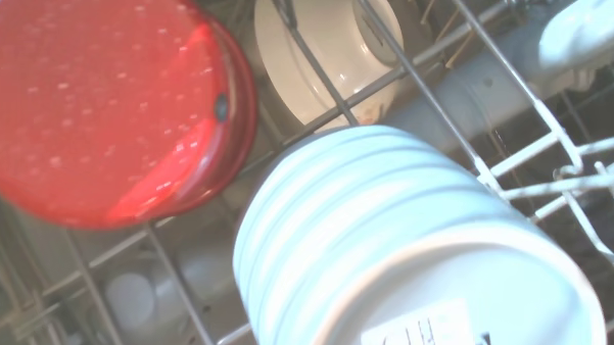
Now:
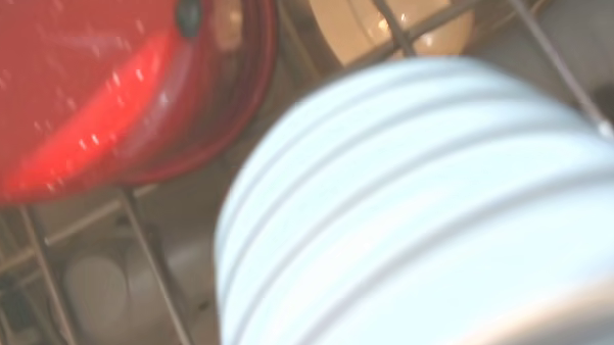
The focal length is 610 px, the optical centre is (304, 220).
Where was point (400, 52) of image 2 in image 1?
[343, 116]
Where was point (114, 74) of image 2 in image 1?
[177, 145]
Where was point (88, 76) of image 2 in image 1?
[161, 147]
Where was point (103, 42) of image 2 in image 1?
[170, 127]
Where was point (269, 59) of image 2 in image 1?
[252, 125]
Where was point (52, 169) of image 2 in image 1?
[139, 204]
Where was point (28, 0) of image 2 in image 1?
[123, 104]
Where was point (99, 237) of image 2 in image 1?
[129, 259]
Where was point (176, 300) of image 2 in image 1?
[192, 301]
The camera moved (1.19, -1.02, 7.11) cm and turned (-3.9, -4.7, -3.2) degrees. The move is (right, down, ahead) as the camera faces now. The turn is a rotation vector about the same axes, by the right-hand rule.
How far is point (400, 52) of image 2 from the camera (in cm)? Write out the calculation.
In image 1: (343, 116)
Lens distortion: small
With the camera's turn undone = (343, 116) rotated by (3.9, 4.7, 3.2) degrees = (402, 75)
Parallax in y = 75 − 52 = 23 px
Pixels from centre = 75 − 220 = -145 px
Depth = (focal length × move down − pixels from centre × move ahead) / parallax = (610 × (-1.02) − (-145) × 7.11) / 23 = (-622.2 − (-1030.95)) / 23 = 408.75 / 23 = 17.8 cm
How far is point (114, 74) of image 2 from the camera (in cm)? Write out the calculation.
In image 1: (177, 145)
Lens distortion: small
With the camera's turn undone = (177, 145) rotated by (3.9, 4.7, 3.2) degrees = (233, 98)
Parallax in x = 233 − 114 = 119 px
Pixels from centre = 233 − 304 = -71 px
Depth = (focal length × move right − pixels from centre × move ahead) / parallax = (610 × 1.19 − (-71) × 7.11) / 119 = (725.9 − (-504.81)) / 119 = 1230.71 / 119 = 10.3 cm
